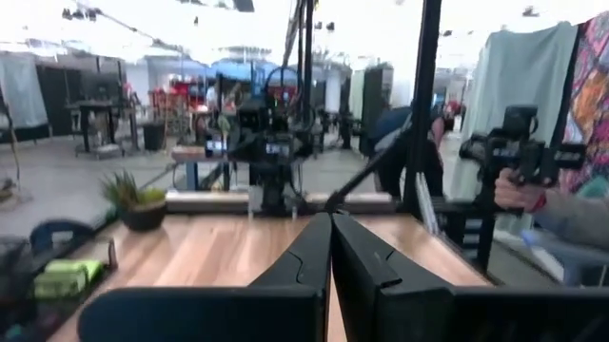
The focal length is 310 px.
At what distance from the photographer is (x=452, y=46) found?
3904 millimetres

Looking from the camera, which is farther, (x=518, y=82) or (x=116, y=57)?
(x=116, y=57)

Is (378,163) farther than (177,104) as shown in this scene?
No

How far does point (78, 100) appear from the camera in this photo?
4.92 m

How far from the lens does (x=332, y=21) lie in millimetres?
4292

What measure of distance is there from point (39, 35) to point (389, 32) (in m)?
5.06

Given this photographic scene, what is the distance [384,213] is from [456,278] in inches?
11.89

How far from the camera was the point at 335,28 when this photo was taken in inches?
170.38

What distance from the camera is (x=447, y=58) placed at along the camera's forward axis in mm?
3964

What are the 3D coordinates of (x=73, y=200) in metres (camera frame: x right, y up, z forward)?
(-2.484, -0.288, 3.254)

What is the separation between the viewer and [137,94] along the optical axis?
16.095 ft

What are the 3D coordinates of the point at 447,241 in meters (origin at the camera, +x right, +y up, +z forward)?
(0.303, -0.146, 0.658)

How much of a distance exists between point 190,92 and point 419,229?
16.012 ft

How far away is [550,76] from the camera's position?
2188 millimetres

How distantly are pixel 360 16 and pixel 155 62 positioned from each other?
3169 millimetres

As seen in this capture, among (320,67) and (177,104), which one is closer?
(320,67)

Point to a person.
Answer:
(561, 209)

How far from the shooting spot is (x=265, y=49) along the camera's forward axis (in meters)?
4.53
